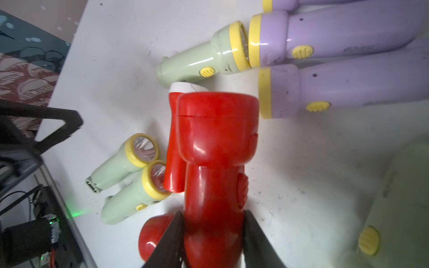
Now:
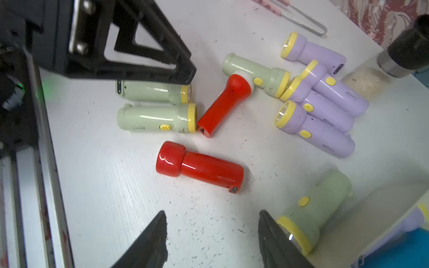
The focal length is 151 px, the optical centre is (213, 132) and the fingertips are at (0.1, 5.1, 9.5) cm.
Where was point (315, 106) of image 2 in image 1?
[314, 39]
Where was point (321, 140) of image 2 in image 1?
[357, 97]
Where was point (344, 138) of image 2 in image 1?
[410, 57]
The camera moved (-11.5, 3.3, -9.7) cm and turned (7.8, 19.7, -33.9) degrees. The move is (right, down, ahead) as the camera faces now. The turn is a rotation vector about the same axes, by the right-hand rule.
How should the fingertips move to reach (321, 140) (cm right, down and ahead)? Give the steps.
In image 1: (357, 97)
Lens distortion: small
Corrected for the turn = (357, 97) rotated by (-7.8, -19.7, 33.9) degrees = (274, 178)
Parallax in x = 274 - 321 = -47 px
Pixels from centre = 274 - 213 = 61 px
Depth = (focal length × move right - pixels from centre × move ahead) / parallax = (151 × (-11.5) - 61 × (-9.7)) / (-47) = (-1736.5 - (-591.7)) / (-47) = -1144.8 / (-47) = 24.4 cm
Right of the camera ≈ 17.6 cm
Down from the camera ≈ 1.2 cm
From the fingertips = (right, down, depth) - fingertips = (17.6, 1.2, 24.4) - (0.1, 5.1, 9.5) = (17.5, -3.9, 14.9) cm
Between the fingers? no
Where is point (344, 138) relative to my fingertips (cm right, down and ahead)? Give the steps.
In image 1: (410, 57)
Lens distortion: small
Corrected for the turn = (410, 57) rotated by (-7.8, -19.7, 33.9) degrees = (311, 171)
Parallax in x = 311 - 344 = -33 px
Pixels from centre = 311 - 213 = 98 px
Depth = (focal length × move right - pixels from centre × move ahead) / parallax = (151 × (-11.5) - 98 × (-9.7)) / (-33) = (-1736.5 - (-950.6)) / (-33) = -785.9 / (-33) = 23.8 cm
Right of the camera ≈ 20.8 cm
Down from the camera ≈ 0.9 cm
From the fingertips = (right, down, depth) - fingertips = (20.8, 0.9, 23.8) - (0.1, 5.1, 9.5) = (20.7, -4.2, 14.3) cm
Between the fingers? no
